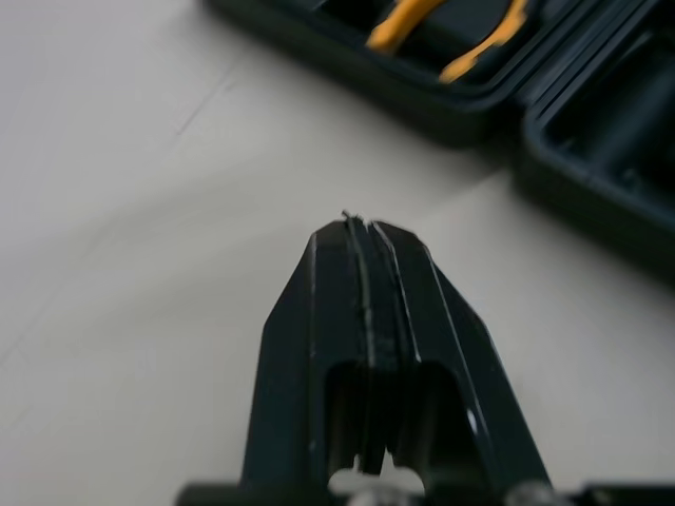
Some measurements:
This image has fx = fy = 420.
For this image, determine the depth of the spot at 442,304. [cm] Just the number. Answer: 6.3
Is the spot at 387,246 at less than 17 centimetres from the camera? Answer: yes
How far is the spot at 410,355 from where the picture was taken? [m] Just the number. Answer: 0.057
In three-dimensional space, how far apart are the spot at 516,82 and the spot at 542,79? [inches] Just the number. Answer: 0.3
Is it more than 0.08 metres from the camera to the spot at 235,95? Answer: yes
